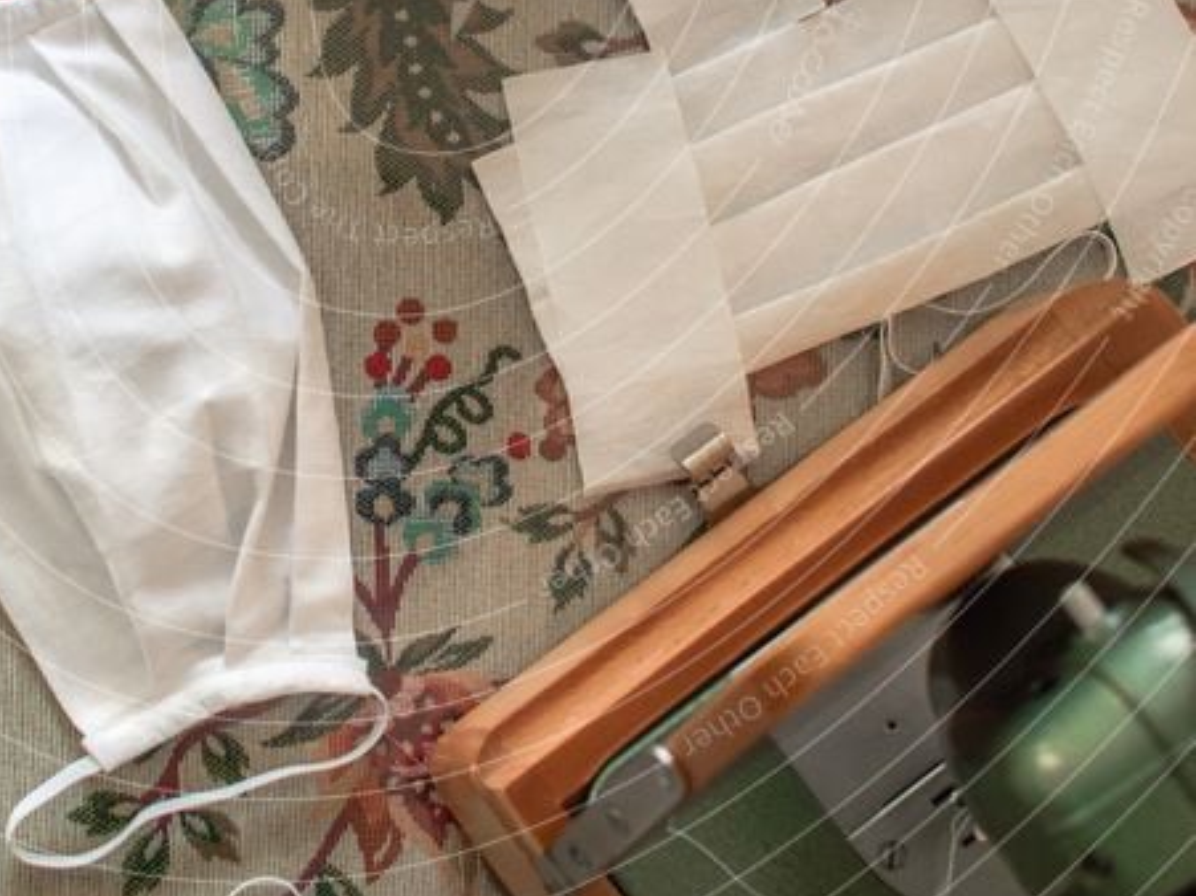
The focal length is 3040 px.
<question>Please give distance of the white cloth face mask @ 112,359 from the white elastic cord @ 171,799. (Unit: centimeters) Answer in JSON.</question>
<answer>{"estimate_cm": 11.0}</answer>
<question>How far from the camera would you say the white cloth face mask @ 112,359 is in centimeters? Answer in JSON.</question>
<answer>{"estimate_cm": 74.1}</answer>
